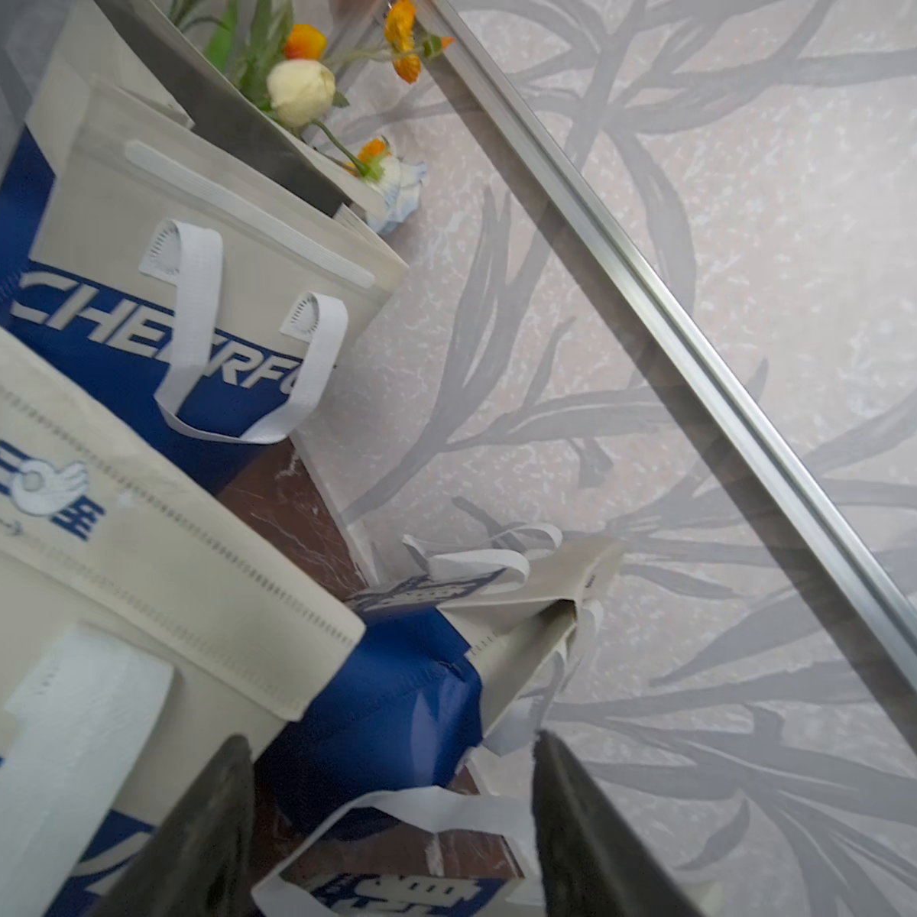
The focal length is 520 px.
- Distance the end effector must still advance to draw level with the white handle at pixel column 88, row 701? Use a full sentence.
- In the pointing direction, the distance still to close between the jaws and the white handle at pixel column 88, row 701 is 2.8 cm.
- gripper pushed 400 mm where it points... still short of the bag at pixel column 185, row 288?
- no
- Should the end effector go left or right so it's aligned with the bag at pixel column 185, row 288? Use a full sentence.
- To center on the bag at pixel column 185, row 288, the arm must translate left.
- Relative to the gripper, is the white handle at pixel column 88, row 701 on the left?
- yes
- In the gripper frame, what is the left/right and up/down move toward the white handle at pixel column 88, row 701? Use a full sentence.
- The in-plane displacement from the gripper axis to the white handle at pixel column 88, row 701 amounts to 7.7 cm left and 2.1 cm down.
